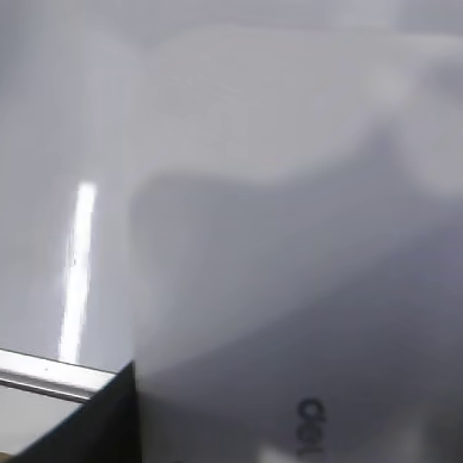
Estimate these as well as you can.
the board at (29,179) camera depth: 0.309 m
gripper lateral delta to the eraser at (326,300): 0.002 m to the right
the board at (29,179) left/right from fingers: 0.144 m to the left
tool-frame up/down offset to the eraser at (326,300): 0.031 m up
